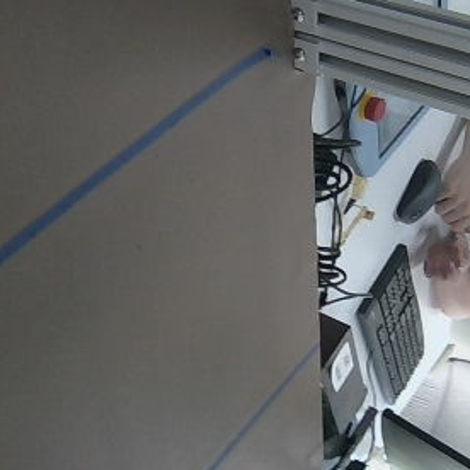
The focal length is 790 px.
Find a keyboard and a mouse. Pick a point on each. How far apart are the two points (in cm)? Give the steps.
Keyboard: pixel (390, 322), depth ≈ 137.7 cm
Mouse: pixel (424, 184), depth ≈ 122.4 cm
Difference across the image ≈ 22.0 cm
Depth difference = 137.7 - 122.4 = 15.3 cm
Straight-line distance = sqrt(difference across the image^2 + depth difference^2) = sqrt(22.0^2 + 15.3^2) = 26.8 cm
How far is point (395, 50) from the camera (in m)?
0.542
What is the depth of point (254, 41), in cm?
56.0
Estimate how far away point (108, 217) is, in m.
0.502
